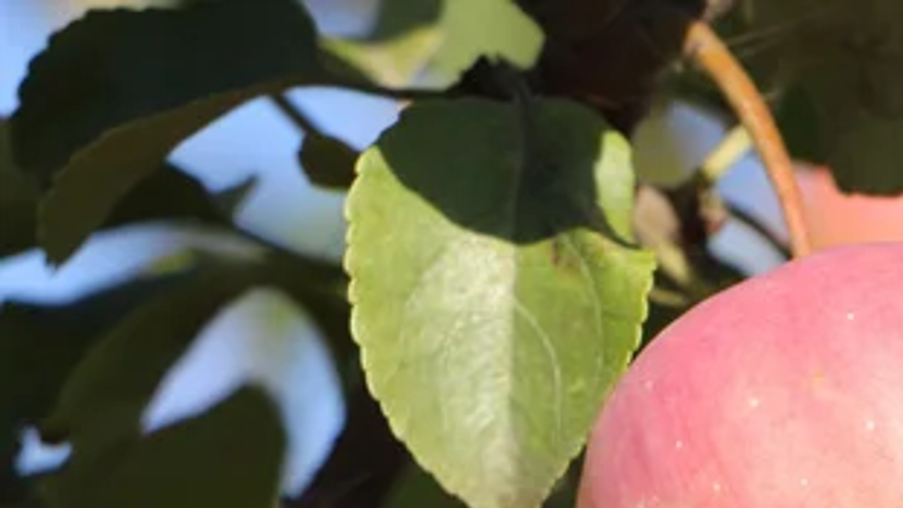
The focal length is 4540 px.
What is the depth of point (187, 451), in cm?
61.3
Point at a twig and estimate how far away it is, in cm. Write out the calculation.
Position in the image: (753, 126)
Edges: (698, 21), (808, 251)
Span in pixels = √((808 - 698)² + (251 - 21)²) = 255 px
True span ≈ 3.0 cm
Depth = focal length · true span / span in pixels = 4540 · 3.0 / 255 = 53.4 cm
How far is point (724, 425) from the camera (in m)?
0.48
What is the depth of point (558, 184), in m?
0.52
